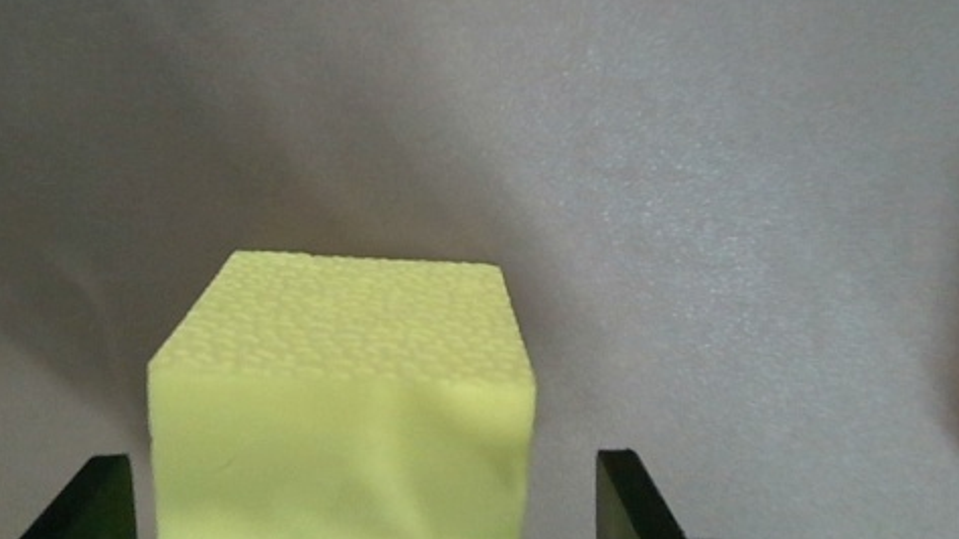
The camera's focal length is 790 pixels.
Distance and direction, both horizontal and vertical, from the gripper's aim to the yellow block at pixel column 343, row 402? Give it in cm. Answer in a sentence. Move 0.1 centimetres to the left and 3.1 centimetres up.
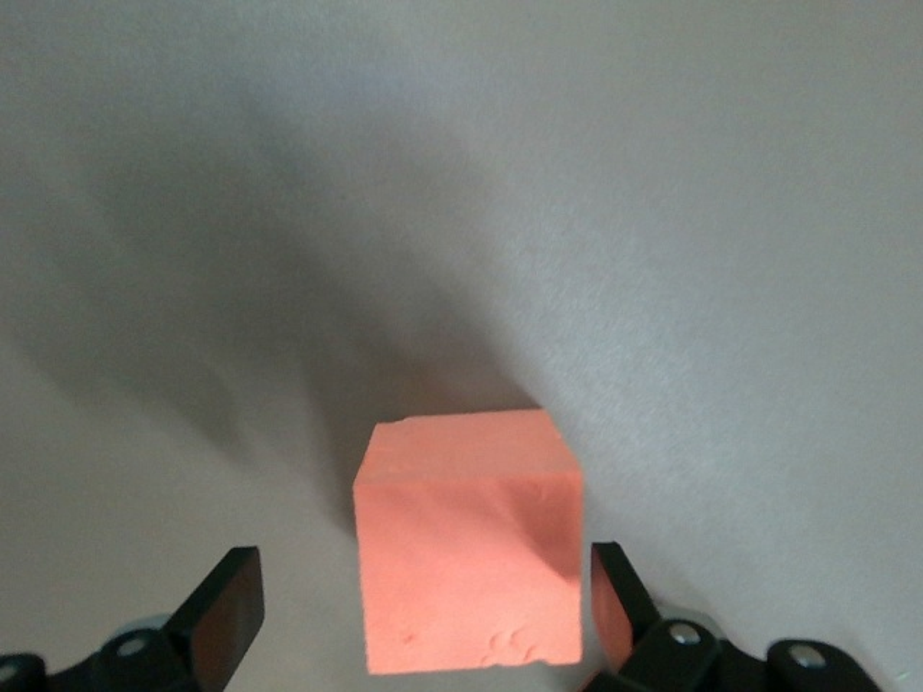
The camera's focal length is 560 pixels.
Distance and direction, both horizontal and vertical, from the gripper's aim to the orange block at pixel column 469, row 500? Give it in cm. Answer in a sentence. Move 1.2 centimetres to the right and 2.2 centimetres up.
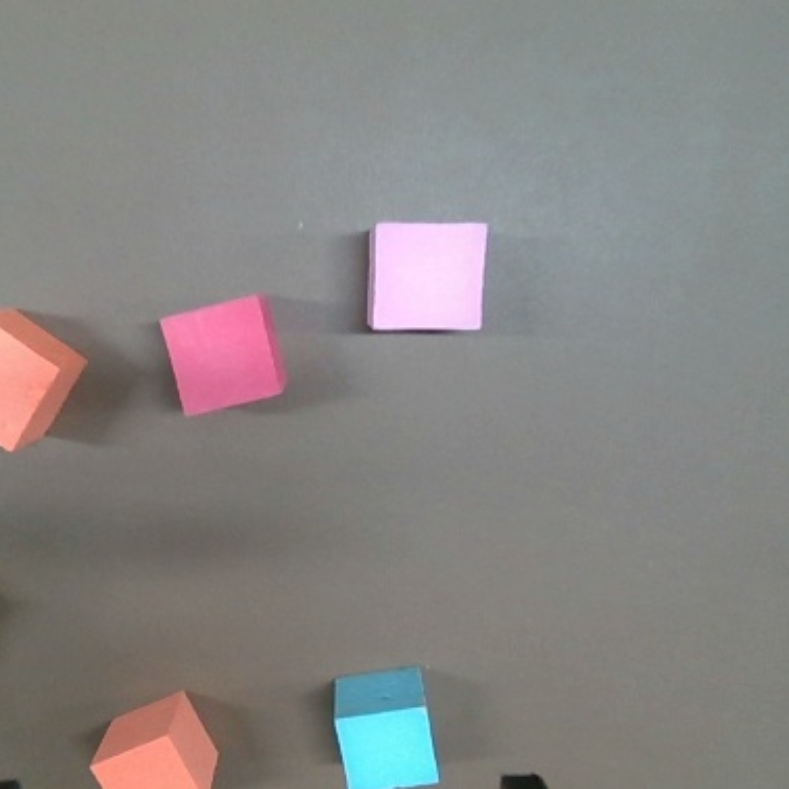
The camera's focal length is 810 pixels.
Distance and direction, both horizontal and vertical, from the gripper's aim to the pink cube at pixel column 222, row 345? Give it in cm. Answer in a sentence. Move 4.2 centimetres to the left and 11.0 centimetres up.
